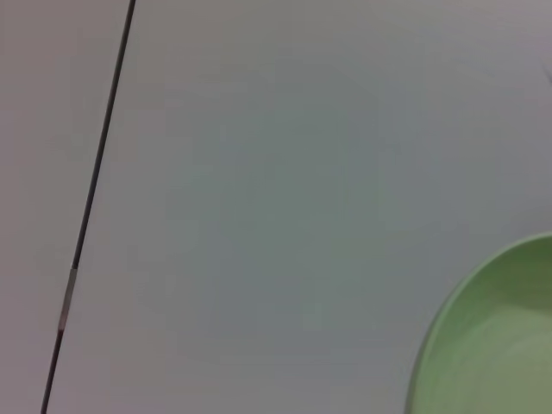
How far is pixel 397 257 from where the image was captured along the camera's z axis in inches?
17.89

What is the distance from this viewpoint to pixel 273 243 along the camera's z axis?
42.7cm

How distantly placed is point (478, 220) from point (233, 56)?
0.26 meters

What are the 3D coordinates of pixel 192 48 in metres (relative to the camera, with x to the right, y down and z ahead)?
(-0.061, -0.127, 0.417)

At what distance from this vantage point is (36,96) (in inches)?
15.34

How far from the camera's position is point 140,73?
16.02 inches

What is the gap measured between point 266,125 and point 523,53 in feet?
0.85

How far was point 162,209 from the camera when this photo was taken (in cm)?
40.8

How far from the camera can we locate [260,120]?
428 millimetres

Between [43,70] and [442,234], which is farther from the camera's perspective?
[442,234]

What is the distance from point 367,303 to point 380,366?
5.4cm

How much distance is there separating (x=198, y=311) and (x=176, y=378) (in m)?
0.05

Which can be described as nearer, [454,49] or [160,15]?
[160,15]

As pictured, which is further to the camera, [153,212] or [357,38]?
[357,38]

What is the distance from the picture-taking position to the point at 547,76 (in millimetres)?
500

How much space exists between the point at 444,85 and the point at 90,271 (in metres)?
0.34

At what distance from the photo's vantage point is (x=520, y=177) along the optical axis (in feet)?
1.61

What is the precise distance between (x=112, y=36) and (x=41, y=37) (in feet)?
0.17

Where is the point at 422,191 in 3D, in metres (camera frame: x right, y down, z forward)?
(0.133, -0.016, 0.463)

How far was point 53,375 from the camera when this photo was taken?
388 millimetres

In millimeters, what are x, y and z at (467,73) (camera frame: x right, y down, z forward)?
(177, -122, 478)
